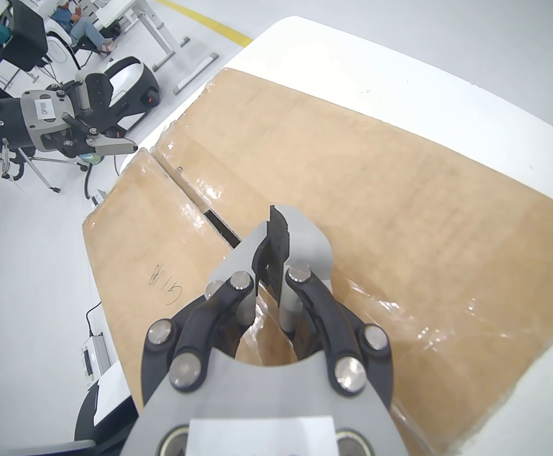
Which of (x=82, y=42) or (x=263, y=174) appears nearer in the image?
(x=263, y=174)

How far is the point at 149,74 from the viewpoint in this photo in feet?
5.603

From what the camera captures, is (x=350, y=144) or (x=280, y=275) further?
(x=350, y=144)

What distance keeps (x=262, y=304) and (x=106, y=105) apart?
41.2cm

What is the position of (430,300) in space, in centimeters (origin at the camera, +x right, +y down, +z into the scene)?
(7.2, 3.4, 10.1)

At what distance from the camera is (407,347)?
0.098 metres

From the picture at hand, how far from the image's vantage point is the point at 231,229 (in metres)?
0.154

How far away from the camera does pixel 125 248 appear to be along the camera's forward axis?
18.4cm

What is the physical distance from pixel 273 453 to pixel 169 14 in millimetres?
4114

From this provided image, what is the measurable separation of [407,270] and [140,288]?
7.12 inches

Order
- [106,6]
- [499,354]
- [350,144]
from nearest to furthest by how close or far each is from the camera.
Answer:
[499,354] < [350,144] < [106,6]

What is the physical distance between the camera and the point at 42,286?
154.1cm

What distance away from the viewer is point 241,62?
51.2cm

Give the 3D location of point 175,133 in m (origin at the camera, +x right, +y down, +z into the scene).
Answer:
(-0.100, -0.093, 0.207)

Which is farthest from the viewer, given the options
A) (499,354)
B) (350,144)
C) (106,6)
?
(106,6)

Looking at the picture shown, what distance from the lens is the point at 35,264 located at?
5.491 feet

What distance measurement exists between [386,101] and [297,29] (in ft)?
1.069

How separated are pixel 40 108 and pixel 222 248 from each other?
0.990 feet

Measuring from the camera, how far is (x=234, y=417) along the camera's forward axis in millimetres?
50

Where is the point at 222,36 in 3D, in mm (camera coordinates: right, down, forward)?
(-495, -1754, 1859)

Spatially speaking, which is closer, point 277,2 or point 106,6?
point 106,6

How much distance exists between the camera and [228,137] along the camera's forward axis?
181 millimetres

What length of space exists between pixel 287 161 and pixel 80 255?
6.422 feet
